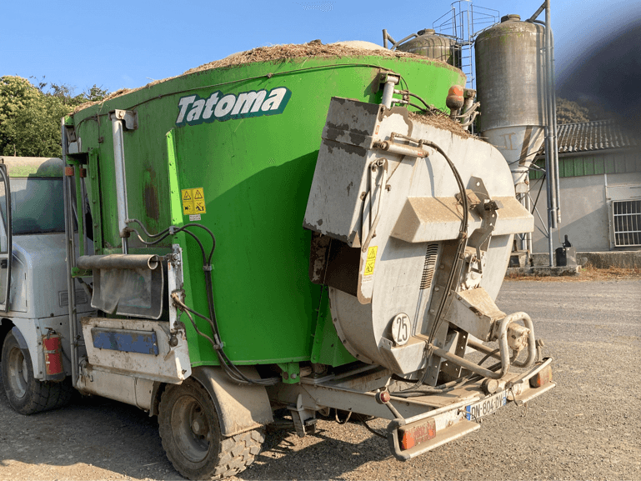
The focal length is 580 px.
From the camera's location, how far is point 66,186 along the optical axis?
548 centimetres

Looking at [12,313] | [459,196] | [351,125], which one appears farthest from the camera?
[12,313]

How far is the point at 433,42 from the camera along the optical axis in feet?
58.5

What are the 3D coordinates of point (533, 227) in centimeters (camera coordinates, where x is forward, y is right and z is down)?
(482, 171, -11)

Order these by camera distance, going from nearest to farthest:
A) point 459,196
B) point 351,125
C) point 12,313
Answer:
1. point 351,125
2. point 459,196
3. point 12,313

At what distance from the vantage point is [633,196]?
1.14 m

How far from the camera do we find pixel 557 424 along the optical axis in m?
5.11

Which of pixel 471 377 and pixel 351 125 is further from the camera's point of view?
pixel 471 377

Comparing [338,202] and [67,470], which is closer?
[338,202]

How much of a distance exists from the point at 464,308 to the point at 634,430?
78.7 inches

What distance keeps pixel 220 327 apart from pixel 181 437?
3.23 ft

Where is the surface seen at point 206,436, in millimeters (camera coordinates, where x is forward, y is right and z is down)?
(4370, -874, 1498)

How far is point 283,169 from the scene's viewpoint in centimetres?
404

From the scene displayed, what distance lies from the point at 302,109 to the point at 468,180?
1299 mm

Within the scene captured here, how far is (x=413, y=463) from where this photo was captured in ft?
14.5

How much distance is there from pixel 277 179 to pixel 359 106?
85cm

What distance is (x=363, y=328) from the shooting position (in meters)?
3.86

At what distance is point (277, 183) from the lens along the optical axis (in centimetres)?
404

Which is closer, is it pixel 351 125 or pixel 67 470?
pixel 351 125

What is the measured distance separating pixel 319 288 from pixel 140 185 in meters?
1.65

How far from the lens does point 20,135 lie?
29.7m

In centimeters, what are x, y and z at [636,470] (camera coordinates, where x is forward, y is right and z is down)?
(416, 217, 159)

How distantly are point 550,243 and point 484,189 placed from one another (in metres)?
14.3
